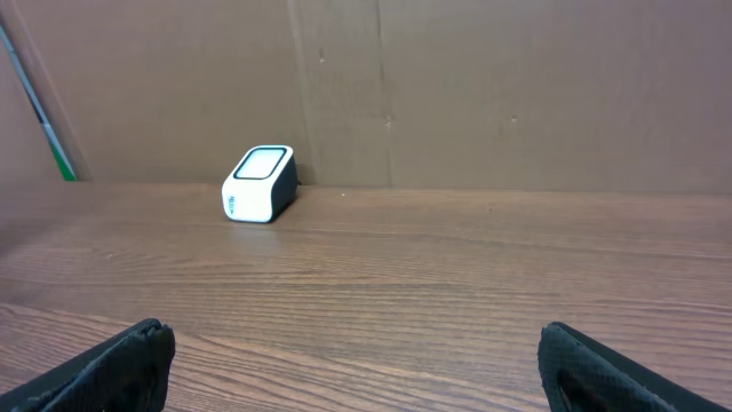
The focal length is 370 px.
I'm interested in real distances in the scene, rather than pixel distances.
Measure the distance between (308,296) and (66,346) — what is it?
0.248 metres

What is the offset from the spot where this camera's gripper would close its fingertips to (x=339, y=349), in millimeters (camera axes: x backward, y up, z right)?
(-242, -97, -21)

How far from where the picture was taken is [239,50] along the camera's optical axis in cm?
64.1

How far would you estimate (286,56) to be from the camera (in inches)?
24.36

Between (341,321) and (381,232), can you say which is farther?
(381,232)

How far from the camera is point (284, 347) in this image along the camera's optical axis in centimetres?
34.7

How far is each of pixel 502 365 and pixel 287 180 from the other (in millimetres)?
425

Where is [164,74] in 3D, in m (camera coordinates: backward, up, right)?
(-0.716, 0.252, -0.386)

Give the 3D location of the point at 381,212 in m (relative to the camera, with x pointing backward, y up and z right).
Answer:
(-0.581, -0.012, 0.029)

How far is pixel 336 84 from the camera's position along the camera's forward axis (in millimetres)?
614

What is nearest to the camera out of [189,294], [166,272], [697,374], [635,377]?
[635,377]

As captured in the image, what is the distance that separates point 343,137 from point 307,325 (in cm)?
37.1

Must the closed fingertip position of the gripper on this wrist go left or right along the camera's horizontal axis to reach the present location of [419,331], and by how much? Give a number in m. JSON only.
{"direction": "right", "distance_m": 0.053}

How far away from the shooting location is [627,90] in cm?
50.2

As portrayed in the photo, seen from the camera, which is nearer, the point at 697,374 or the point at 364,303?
the point at 697,374

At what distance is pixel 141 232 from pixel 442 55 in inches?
21.57

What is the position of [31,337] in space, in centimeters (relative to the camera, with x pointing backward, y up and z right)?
(-39.3, -14.2, -35.4)

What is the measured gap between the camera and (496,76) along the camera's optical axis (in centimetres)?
53.9

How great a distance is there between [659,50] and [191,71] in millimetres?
738

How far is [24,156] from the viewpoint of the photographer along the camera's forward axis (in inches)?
36.75

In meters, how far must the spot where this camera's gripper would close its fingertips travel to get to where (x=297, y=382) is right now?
0.249

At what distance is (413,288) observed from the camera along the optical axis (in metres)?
0.405

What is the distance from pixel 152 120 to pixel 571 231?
2.634 feet

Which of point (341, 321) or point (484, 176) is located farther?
point (484, 176)

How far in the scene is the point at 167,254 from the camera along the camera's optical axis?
1.725ft

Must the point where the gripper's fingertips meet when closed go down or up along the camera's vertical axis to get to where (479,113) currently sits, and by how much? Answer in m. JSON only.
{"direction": "up", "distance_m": 0.174}

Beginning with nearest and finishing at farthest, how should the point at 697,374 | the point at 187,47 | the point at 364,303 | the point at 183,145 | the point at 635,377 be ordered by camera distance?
the point at 635,377
the point at 697,374
the point at 364,303
the point at 187,47
the point at 183,145
